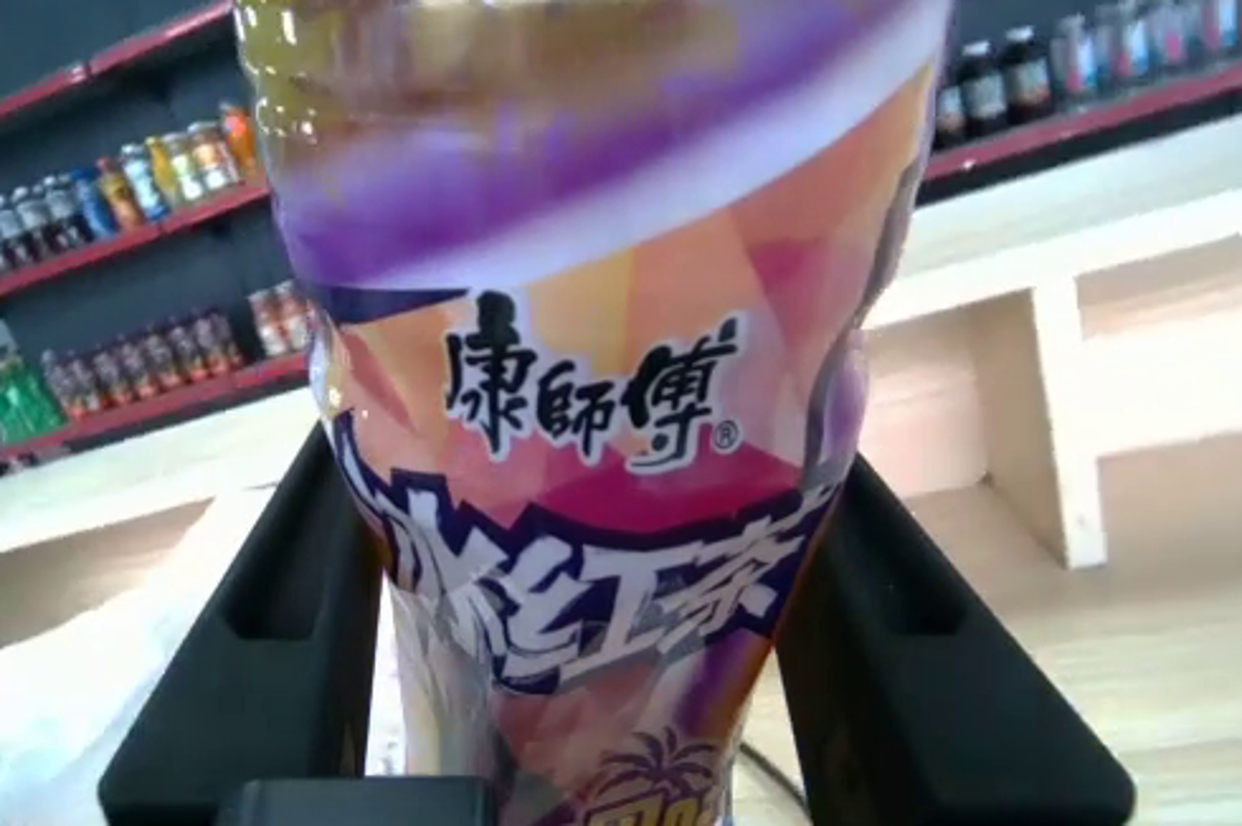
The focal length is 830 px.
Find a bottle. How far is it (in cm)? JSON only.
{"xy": [979, 77], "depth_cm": 158.3}
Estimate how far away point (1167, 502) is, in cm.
46.7
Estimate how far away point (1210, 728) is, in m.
0.342
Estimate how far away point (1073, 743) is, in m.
0.068
